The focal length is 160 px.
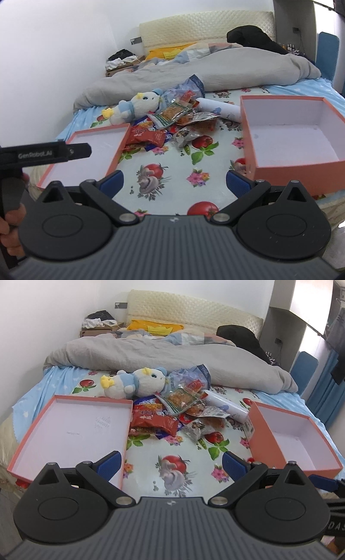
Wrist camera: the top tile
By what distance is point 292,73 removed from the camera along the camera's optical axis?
699 millimetres

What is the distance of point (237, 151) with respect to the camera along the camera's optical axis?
439 millimetres

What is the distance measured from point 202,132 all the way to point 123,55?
1.981 meters

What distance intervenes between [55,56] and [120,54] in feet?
3.459

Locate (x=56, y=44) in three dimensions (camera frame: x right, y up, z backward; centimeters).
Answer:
(-114.6, 85.0, -102.4)

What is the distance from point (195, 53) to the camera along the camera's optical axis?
3.624ft

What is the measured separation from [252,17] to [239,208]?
2270 mm

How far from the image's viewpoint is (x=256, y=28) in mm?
1019

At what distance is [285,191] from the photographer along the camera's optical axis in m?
0.066

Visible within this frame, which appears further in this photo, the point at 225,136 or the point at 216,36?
the point at 216,36

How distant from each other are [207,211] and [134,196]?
0.188 meters

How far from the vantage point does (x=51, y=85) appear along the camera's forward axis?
106.2 centimetres

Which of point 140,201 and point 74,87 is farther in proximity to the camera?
point 74,87

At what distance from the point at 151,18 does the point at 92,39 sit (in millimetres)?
860

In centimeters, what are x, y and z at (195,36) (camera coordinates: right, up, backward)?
(25.1, 123.9, -176.9)

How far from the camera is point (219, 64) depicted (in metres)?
0.873

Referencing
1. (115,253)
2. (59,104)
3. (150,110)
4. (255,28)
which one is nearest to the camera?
(115,253)

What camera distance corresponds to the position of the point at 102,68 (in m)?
1.809

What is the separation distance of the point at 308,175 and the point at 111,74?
84.80 inches

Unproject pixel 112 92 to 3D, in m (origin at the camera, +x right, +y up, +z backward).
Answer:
(-0.367, 0.233, -0.853)

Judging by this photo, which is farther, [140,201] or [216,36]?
[216,36]

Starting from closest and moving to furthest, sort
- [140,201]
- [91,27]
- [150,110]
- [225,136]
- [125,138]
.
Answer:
[140,201]
[225,136]
[125,138]
[150,110]
[91,27]

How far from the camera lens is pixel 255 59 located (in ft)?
2.669
